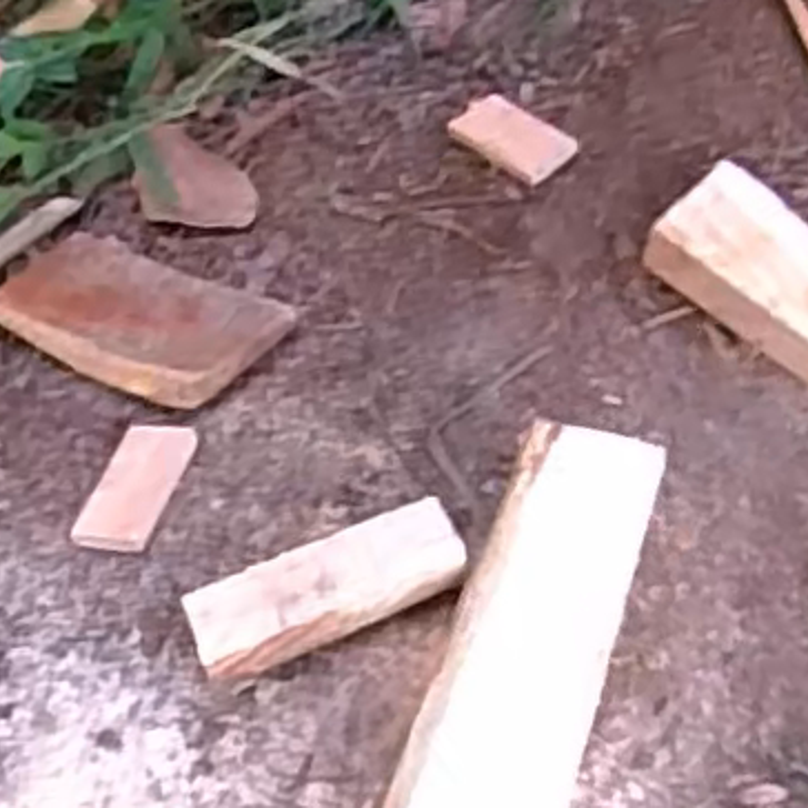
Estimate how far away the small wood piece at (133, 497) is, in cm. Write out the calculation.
Edge pixels: (168, 426), (101, 550)
Actual span ≈ 6.7 cm
Apparent span = √((168 - 101)² + (550 - 426)²) = 141 px
Focal length ≈ 1360 px
Distance = focal length × actual span / apparent span = 1360 × 6.7 / 141 = 64.6 cm
